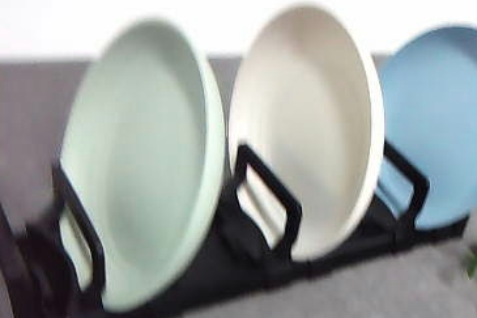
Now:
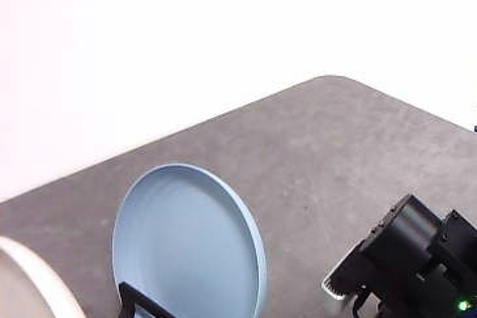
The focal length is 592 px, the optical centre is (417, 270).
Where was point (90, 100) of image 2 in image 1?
out of view
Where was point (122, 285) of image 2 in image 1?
hidden
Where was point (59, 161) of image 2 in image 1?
hidden
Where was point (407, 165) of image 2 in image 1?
out of view
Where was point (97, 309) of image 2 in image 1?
hidden
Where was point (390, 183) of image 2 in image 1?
out of view
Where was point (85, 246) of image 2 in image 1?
hidden
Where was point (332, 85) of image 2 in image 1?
out of view
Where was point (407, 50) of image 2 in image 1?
out of view
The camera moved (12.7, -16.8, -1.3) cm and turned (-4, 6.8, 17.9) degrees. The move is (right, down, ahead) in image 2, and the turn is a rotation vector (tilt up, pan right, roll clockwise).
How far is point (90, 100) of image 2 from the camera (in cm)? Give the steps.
Match in image 1: out of view, so can't triangulate
Estimated depth: about 84.2 cm
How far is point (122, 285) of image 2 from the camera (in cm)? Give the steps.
Match in image 1: hidden, so can't triangulate
Estimated depth: about 60.0 cm
